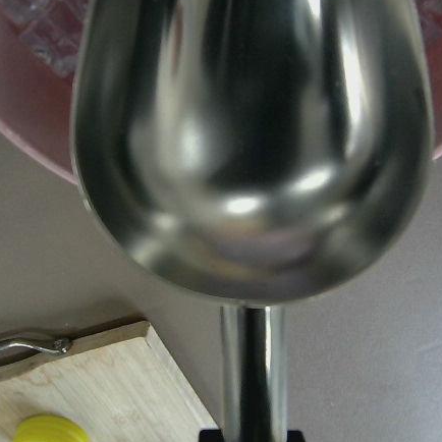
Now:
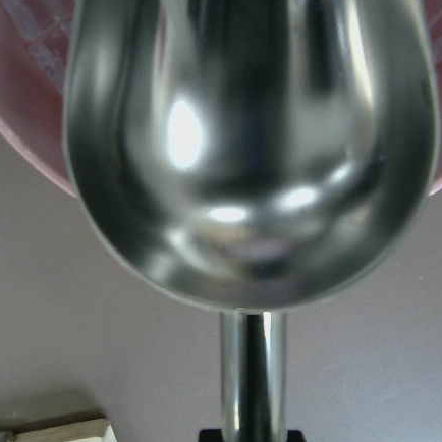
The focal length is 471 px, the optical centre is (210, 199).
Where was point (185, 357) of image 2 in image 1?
hidden
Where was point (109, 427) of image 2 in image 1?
[150, 327]
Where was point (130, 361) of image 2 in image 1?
hidden
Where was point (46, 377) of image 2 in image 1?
[87, 291]
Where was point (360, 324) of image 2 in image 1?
hidden
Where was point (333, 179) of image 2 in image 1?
moved
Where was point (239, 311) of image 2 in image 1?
moved
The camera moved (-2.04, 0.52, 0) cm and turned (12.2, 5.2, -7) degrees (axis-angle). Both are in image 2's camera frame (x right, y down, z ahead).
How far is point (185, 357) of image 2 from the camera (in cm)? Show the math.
Same point in image 1: hidden, so can't triangulate
Depth ~ 28.5 cm
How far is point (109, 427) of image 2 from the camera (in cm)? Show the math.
Same point in image 1: (150, 327)
Lens distortion: small
Without the rotation = (150, 327) rotated by (-12.2, -5.2, 7) degrees = (75, 434)
Shift in x = 75 - 109 = -34 px
Pixels from centre = 75 - 210 = -135 px
Depth = (focal length * move right - pixels from centre * move ahead) / shift = (471 * (-2.04) - (-135) * 0) / (-34) = (-960.84 - 0) / (-34) = -960.84 / (-34) = 28.3 cm
